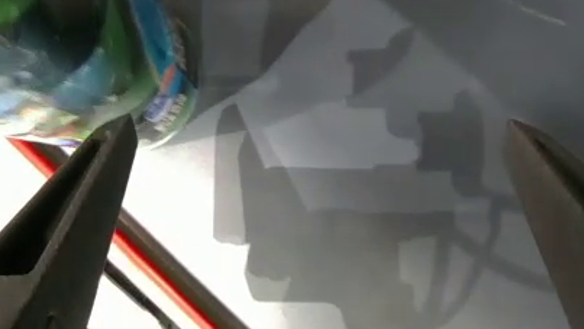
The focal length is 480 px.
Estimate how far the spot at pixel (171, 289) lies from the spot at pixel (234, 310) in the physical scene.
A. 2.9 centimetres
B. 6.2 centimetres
A.
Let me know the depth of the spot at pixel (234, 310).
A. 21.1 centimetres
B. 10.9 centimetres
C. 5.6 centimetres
A.
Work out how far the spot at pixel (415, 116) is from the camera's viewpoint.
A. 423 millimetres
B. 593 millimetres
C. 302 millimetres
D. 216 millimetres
D.
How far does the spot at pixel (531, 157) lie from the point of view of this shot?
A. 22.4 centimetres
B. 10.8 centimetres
B.
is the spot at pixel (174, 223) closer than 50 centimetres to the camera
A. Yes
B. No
A.
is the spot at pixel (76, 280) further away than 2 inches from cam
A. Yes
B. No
A.
